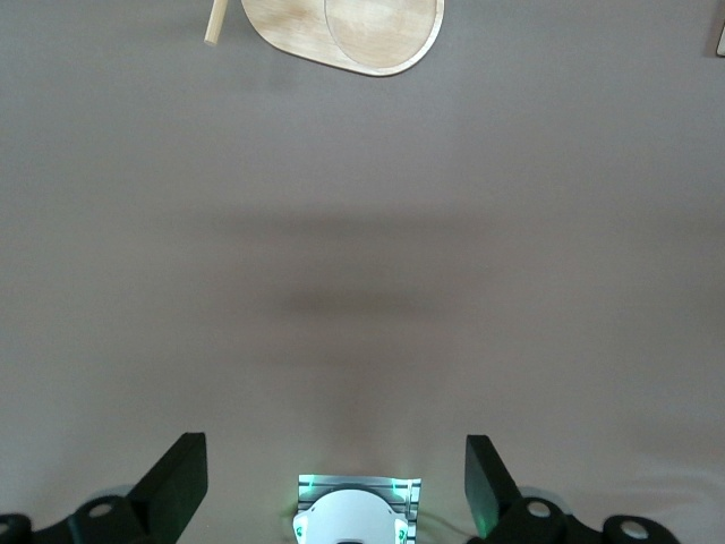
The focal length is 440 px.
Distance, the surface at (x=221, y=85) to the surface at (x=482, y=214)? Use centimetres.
34.3
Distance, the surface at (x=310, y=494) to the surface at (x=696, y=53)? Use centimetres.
78.9
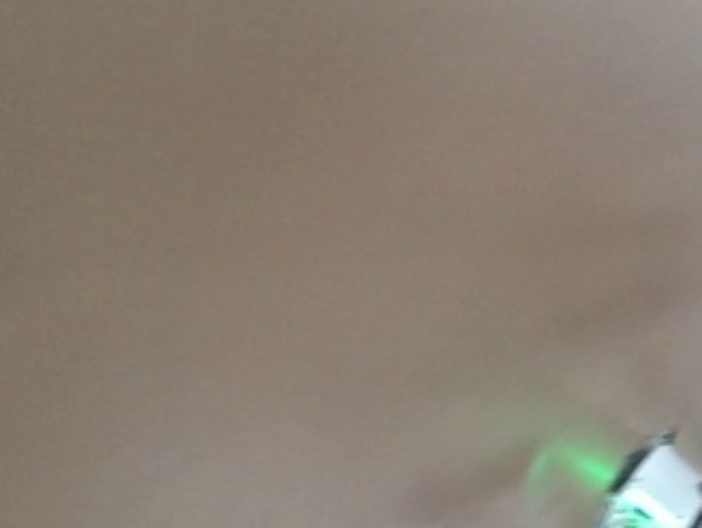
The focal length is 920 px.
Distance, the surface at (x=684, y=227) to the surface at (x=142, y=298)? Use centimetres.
68.0
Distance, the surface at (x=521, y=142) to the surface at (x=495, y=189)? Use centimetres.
3.6
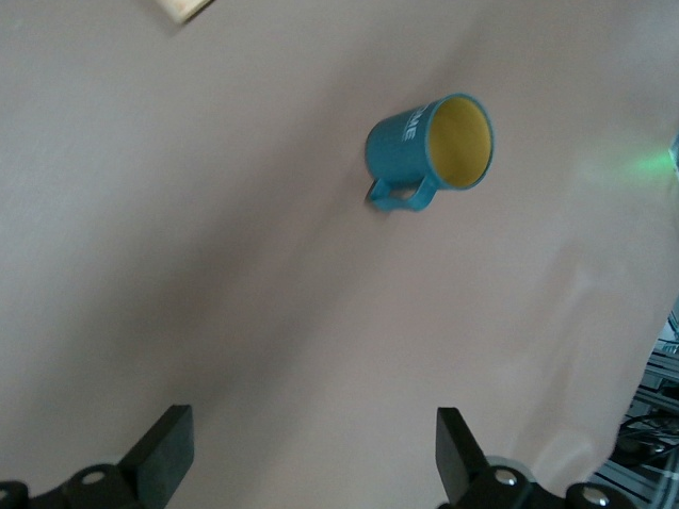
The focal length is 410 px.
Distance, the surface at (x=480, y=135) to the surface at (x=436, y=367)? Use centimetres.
27.3
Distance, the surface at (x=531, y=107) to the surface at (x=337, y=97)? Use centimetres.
29.5
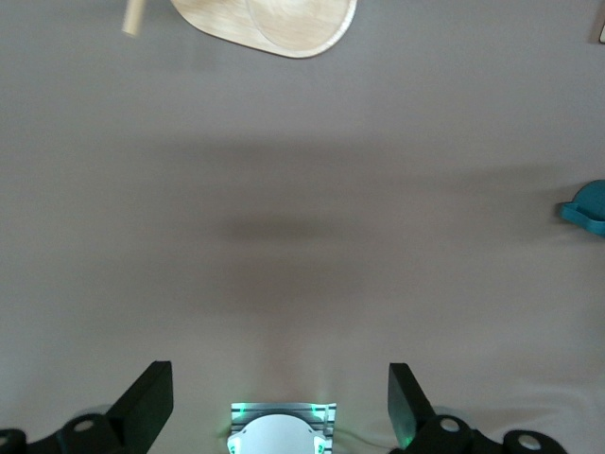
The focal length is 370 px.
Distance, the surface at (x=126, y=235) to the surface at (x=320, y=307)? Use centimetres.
31.4
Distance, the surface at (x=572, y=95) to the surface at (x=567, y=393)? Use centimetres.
56.8
